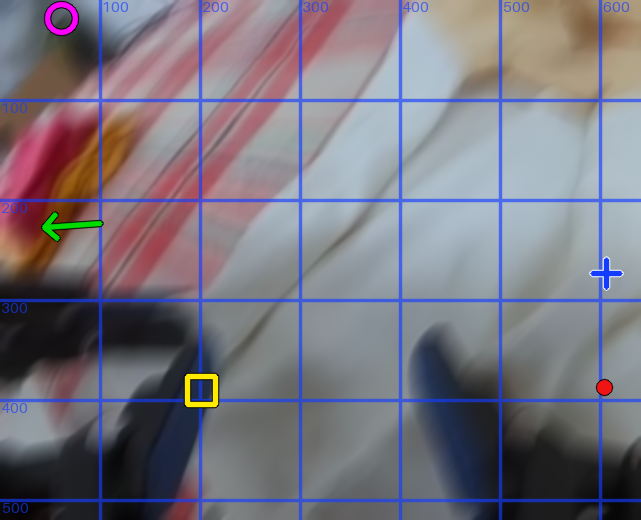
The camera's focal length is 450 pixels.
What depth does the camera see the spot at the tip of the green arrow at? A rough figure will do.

Roughly 383 millimetres.

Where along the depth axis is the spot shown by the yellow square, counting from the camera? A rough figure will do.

109 millimetres, roughly.

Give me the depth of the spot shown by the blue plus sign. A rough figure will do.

Somewhere near 109 millimetres.

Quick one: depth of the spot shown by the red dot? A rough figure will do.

Somewhere near 101 millimetres.

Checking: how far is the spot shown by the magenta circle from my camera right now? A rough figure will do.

It's 1034 millimetres away.

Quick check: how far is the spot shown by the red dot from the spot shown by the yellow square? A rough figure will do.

~108 millimetres

